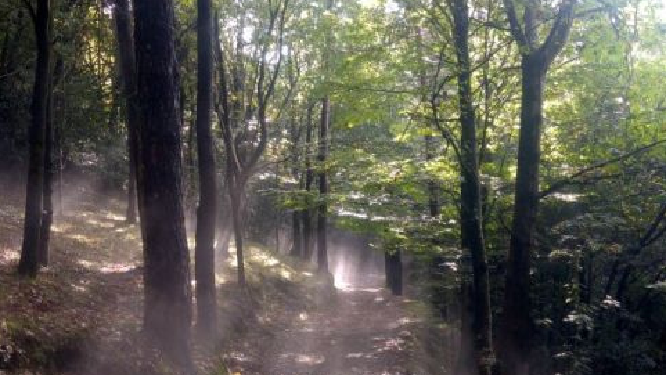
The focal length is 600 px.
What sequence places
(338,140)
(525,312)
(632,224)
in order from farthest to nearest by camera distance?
1. (338,140)
2. (632,224)
3. (525,312)

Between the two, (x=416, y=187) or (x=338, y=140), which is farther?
(x=338, y=140)

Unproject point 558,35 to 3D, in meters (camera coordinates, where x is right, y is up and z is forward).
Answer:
(3.91, 2.64, 10.39)

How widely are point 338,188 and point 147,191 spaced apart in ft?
38.9

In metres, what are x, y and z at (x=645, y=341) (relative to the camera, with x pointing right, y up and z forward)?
(8.03, -3.94, 15.29)

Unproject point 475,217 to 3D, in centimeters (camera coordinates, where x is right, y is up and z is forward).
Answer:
(285, -61, 1197)

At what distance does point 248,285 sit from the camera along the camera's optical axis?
60.3 feet

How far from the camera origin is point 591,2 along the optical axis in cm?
1072

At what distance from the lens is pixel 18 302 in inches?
342

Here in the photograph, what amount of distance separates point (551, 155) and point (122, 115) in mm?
12916

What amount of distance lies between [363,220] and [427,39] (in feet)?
29.9

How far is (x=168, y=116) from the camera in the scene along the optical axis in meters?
8.94

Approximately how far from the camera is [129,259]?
50.3 ft

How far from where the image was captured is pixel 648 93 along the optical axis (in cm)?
1370

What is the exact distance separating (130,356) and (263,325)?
27.4ft

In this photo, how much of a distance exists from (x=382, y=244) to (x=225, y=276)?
5.93 meters

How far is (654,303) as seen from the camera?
18.0 m

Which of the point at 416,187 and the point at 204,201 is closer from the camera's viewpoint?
the point at 204,201

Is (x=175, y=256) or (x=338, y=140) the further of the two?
(x=338, y=140)

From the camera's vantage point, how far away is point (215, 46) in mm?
16621

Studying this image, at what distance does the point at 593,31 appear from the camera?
1180 cm

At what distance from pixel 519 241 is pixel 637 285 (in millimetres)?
8729

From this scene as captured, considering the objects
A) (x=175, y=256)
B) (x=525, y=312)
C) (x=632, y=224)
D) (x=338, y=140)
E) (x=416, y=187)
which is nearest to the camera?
(x=175, y=256)
